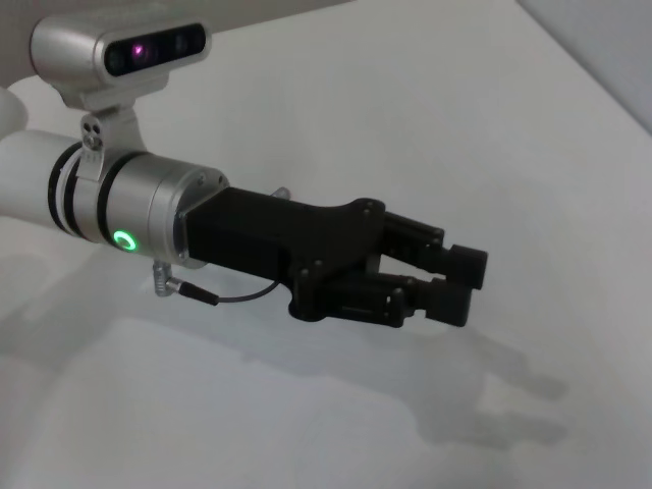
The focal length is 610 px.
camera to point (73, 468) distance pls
Somewhere near 40.5 centimeters.
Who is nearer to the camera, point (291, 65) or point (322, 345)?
Closer: point (322, 345)
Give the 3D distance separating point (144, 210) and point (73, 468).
Looks like 19.7 centimeters.
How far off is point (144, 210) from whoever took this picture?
I'd estimate 32.1 centimeters.
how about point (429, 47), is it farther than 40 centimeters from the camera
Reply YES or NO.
YES.
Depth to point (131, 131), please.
Looks like 34.6 centimeters.
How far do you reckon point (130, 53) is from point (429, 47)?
I get 43.3 centimeters.
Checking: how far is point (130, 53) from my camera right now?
Point (130, 53) sits about 30.4 centimeters away.
